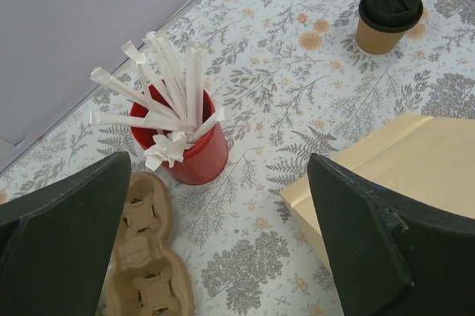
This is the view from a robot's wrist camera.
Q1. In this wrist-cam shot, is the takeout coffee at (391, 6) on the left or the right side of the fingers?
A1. right

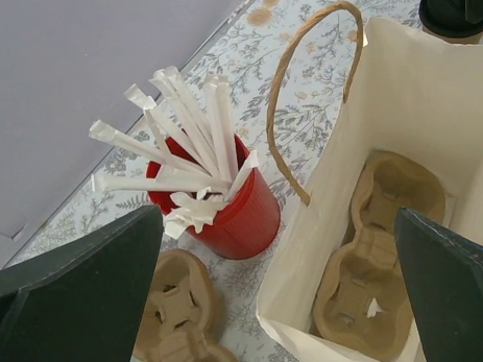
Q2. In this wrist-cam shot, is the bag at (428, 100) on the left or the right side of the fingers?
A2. right

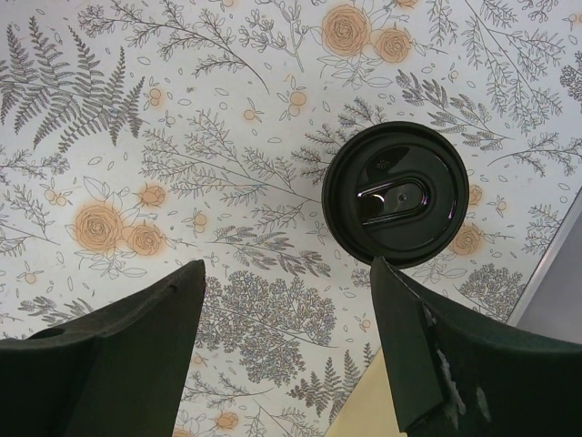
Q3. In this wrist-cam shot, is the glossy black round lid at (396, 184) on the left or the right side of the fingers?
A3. right

